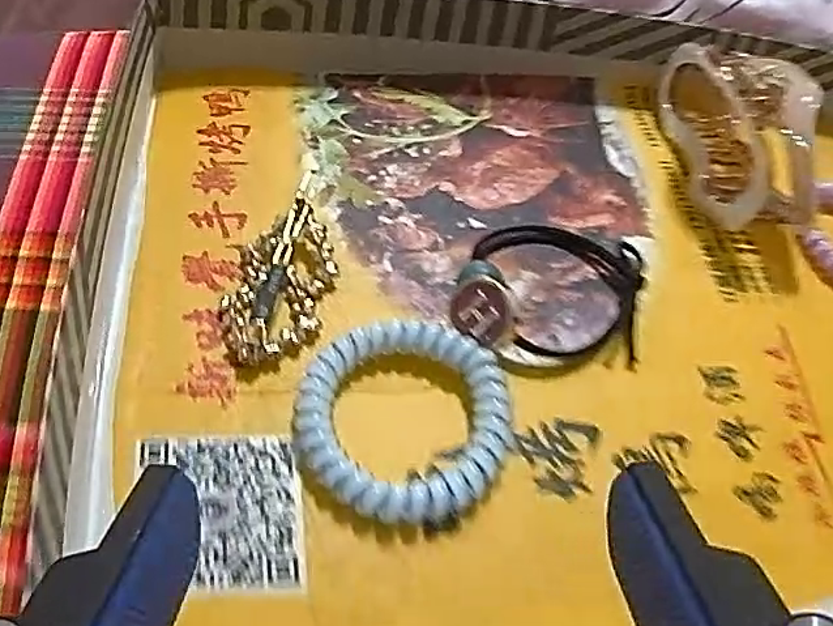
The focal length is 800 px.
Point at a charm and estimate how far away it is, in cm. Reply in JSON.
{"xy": [290, 263], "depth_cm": 21.9}
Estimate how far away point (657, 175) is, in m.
0.28
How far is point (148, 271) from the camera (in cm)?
21.5
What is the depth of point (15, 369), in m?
0.19
